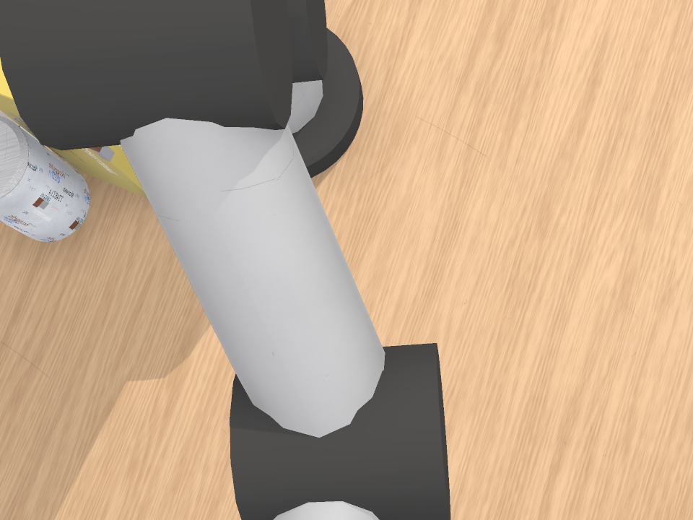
Check if pixel (303, 458) is closer to camera than pixel (51, 235).
=> yes
What distance separates pixel (92, 164) from the camera, in centimetres? Digits only.
=> 73.5
Order pixel (67, 79) and pixel (497, 388) by distance to the camera: which is closest?
=> pixel (67, 79)
